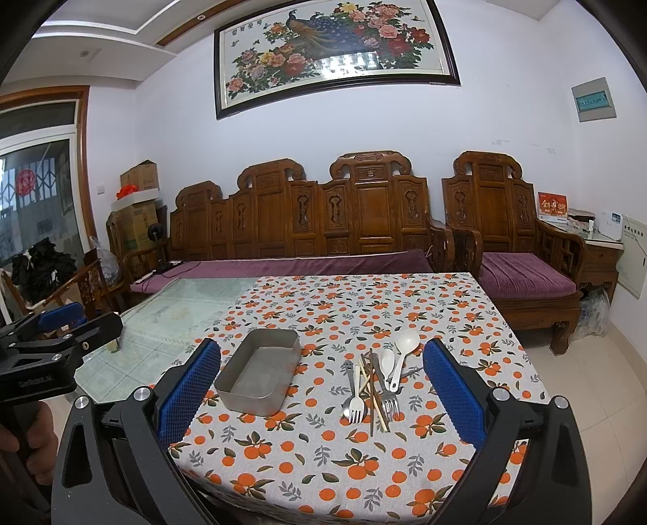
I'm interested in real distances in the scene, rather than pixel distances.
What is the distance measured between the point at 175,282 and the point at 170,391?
124.6 cm

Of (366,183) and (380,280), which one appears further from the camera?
(366,183)

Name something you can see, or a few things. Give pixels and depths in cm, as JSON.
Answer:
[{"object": "rectangular metal tin", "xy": [259, 372], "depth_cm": 49.6}]

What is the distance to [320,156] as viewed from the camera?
5.067 ft

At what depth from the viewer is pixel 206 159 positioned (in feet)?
5.724

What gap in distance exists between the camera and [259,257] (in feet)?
5.742

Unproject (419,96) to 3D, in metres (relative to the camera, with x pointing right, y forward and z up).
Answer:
(0.637, 1.232, 1.146)

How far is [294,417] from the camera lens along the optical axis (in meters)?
0.380

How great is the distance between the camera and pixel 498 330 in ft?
1.633

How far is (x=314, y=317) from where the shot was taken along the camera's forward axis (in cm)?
69.7

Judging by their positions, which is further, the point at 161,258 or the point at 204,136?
the point at 161,258

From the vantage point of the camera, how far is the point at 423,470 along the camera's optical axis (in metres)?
0.246

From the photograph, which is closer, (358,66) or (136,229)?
(358,66)

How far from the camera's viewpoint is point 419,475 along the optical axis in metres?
0.241

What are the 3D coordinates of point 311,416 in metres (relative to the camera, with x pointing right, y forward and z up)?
(-0.019, 0.378, -0.248)

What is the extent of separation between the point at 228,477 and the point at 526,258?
1.647 metres

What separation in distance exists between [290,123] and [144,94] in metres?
1.924

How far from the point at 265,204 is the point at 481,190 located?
4.846 ft
